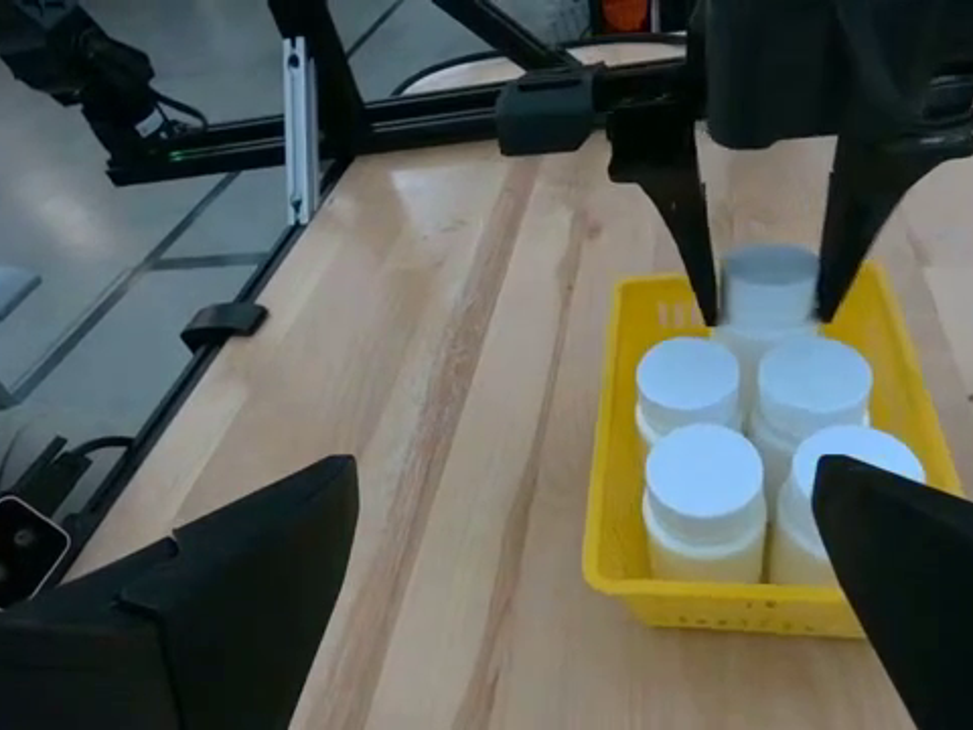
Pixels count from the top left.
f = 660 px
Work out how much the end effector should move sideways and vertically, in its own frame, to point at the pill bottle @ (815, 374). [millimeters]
The sideways and vertical offset from the gripper's axis to the pill bottle @ (815, 374) is 89 millimeters to the right and 24 millimeters down.

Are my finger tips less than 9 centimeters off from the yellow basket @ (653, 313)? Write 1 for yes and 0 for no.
0

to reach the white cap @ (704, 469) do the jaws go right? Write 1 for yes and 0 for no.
1

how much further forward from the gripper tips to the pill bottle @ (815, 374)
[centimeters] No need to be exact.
Estimated 11 centimeters.

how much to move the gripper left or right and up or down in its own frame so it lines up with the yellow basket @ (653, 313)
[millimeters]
The sideways and vertical offset from the gripper's axis to the yellow basket @ (653, 313) is 51 millimeters to the right and 26 millimeters down.

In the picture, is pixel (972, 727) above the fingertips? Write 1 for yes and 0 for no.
0.

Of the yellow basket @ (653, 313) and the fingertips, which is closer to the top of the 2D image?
The yellow basket @ (653, 313) is nearer the top of the 2D image than the fingertips.

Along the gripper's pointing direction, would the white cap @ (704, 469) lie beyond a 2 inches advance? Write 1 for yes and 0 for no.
1

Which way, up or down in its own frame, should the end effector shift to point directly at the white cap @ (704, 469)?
To aim directly at the white cap @ (704, 469), the end effector must shift, in its own frame, down.

